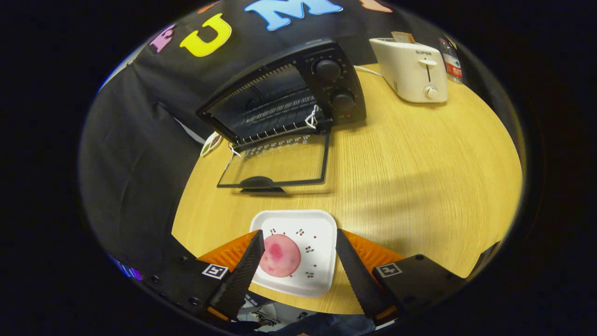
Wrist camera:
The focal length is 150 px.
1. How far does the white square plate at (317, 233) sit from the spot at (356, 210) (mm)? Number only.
66
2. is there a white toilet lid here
no
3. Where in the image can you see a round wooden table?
(419, 186)
